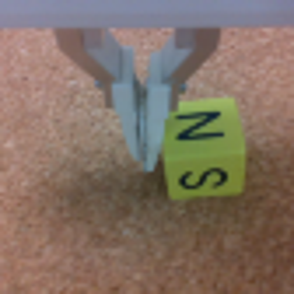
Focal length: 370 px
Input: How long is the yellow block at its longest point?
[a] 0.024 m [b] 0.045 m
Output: b
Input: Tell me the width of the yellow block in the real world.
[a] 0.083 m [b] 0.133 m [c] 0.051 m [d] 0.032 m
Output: d
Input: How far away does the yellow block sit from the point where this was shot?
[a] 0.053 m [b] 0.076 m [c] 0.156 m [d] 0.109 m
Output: c
